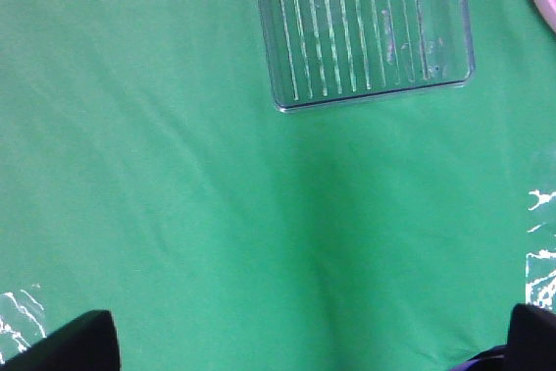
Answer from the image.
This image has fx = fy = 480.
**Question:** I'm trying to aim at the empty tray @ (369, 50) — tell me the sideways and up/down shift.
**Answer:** 47 millimeters to the right and 58 millimeters up

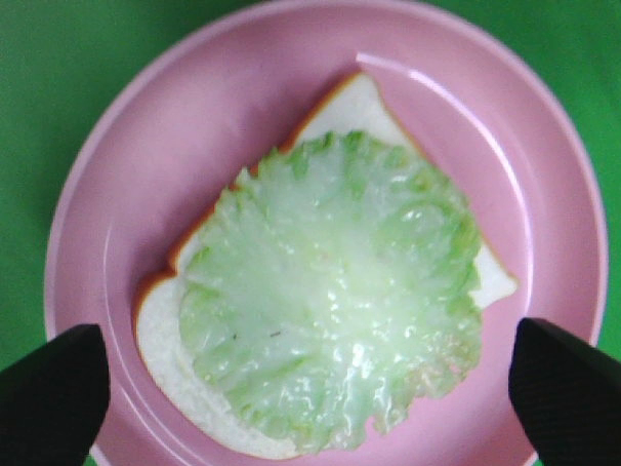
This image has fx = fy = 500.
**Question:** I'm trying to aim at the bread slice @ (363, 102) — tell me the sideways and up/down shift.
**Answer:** 21 millimeters to the right and 48 millimeters up

